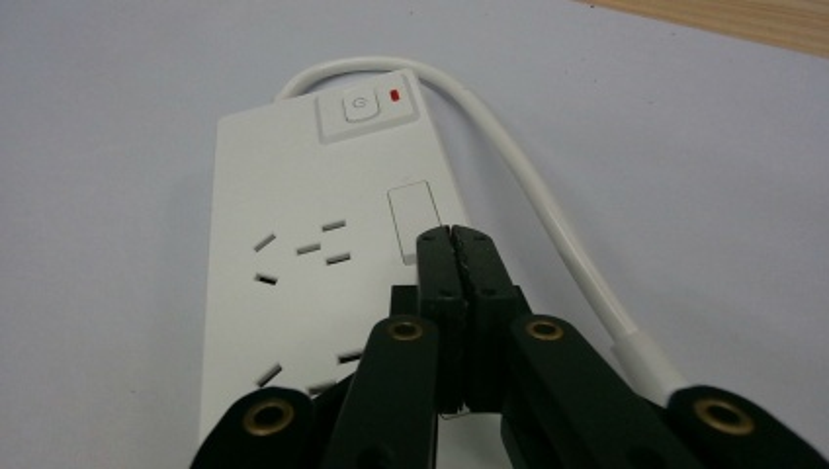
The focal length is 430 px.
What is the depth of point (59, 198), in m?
0.20
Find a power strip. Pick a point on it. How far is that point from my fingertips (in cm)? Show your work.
Where the fingertips would meet: at (447, 259), depth ≈ 11.2 cm
Power strip: at (335, 182), depth ≈ 14.7 cm
Forward = object depth − fingertip depth = 14.7 − 11.2 = 3.5 cm
Right of the fingertips ≈ -3.6 cm
Down from the fingertips ≈ -2.4 cm
Distance = √(forward² + right² + down²) = √(3.5² + (-3.6)² + (-2.4)²) = 5.6 cm
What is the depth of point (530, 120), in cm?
18.4
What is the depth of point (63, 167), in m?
0.21
